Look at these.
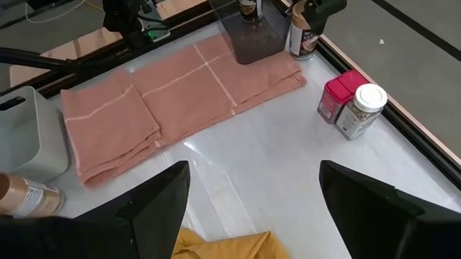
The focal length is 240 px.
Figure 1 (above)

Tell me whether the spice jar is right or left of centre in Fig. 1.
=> right
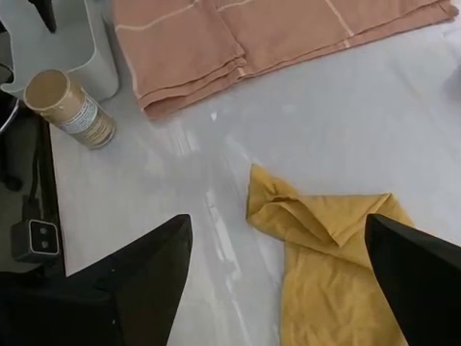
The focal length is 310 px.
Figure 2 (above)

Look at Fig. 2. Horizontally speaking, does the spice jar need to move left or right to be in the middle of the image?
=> right
